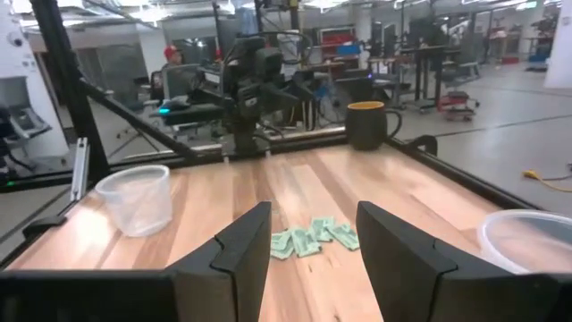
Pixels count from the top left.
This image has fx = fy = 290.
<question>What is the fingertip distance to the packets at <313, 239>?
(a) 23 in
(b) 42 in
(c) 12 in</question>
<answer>c</answer>
